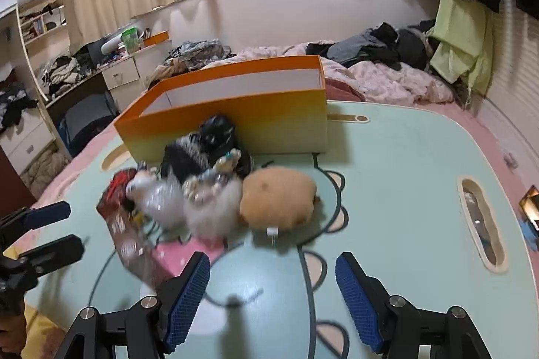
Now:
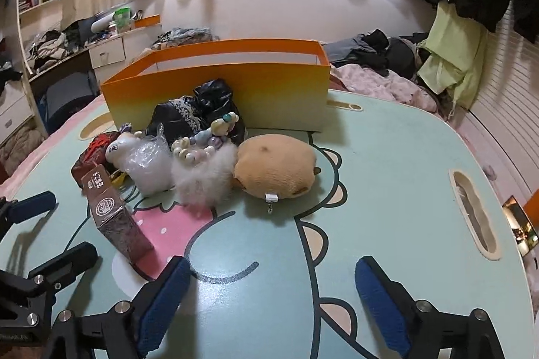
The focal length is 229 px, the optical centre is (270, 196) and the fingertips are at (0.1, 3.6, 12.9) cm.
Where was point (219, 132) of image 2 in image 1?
[223, 170]
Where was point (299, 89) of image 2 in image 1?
[299, 115]
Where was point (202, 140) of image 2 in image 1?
[209, 179]
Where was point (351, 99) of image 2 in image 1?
[357, 110]
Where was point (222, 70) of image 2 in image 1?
[223, 105]
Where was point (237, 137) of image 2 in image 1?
[242, 169]
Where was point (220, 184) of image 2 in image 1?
[227, 220]
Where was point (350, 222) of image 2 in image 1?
[350, 247]
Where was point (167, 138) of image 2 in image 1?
[178, 177]
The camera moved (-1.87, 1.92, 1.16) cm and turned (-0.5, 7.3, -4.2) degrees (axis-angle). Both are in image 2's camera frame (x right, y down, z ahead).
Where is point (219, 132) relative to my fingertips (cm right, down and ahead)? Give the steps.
Match in image 1: (223, 170)
Lens distortion: too large to triangulate
Depth ≈ 14.5 cm
Right of the camera ≈ -3.4 cm
Down from the camera ≈ -4.3 cm
From the fingertips = (right, down, depth) - fingertips = (-3.4, -4.3, 14.5) - (0.1, 3.6, 12.9) = (-3.5, -7.9, 1.6) cm
Between the fingers? no
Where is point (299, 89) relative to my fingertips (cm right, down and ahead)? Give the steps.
Match in image 1: (299, 115)
Lens distortion: too large to triangulate
Depth ≈ 17.1 cm
Right of the camera ≈ 2.4 cm
Down from the camera ≈ -8.8 cm
From the fingertips = (right, down, depth) - fingertips = (2.4, -8.8, 17.1) - (0.1, 3.6, 12.9) = (2.3, -12.4, 4.2) cm
Between the fingers? no
